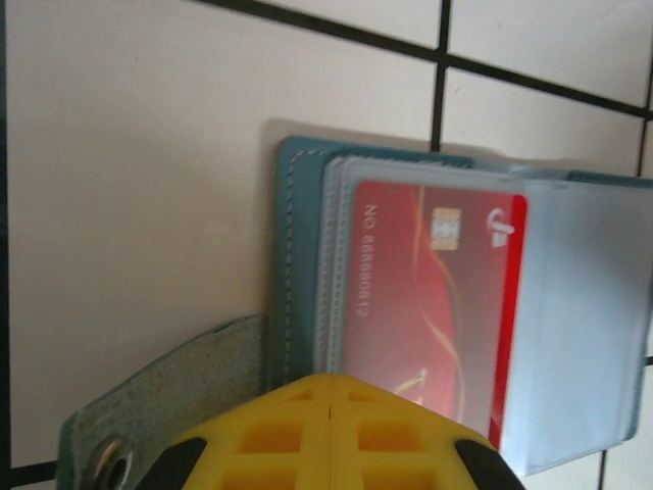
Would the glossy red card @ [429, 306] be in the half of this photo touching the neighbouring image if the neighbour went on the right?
yes

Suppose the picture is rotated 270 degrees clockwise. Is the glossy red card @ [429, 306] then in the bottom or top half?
top

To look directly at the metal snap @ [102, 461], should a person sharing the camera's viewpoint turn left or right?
left

